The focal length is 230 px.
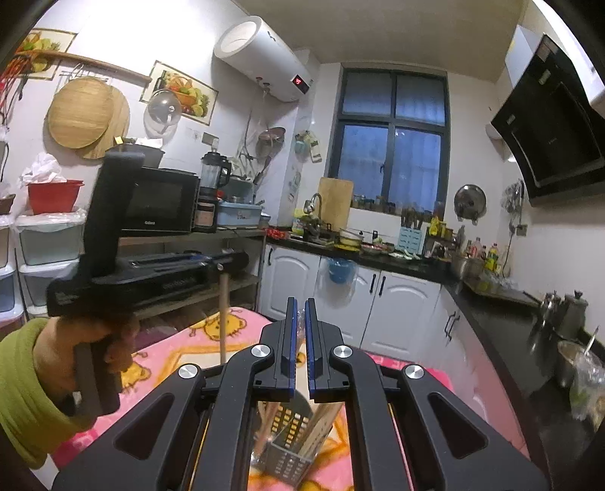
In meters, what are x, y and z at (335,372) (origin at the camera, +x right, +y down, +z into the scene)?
(0.012, 0.043, 0.071)

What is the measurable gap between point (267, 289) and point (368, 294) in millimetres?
751

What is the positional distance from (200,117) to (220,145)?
0.940ft

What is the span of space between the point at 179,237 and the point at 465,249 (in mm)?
1922

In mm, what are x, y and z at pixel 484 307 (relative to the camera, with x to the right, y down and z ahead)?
(736, 238, 686)

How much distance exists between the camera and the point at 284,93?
165.3 cm

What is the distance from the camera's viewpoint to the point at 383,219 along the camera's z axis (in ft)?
6.158

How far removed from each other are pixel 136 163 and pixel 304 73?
197.3 cm

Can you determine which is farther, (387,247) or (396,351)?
(387,247)

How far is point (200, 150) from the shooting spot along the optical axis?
4.529ft

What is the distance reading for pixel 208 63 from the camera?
3.747ft

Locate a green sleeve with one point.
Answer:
[23,385]

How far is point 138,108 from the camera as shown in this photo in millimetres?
870

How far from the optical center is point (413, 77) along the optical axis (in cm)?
170.9

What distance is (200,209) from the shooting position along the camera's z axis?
1123 mm

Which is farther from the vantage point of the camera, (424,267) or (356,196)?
(356,196)

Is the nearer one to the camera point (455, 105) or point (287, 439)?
point (287, 439)

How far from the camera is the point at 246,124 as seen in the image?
5.476 feet
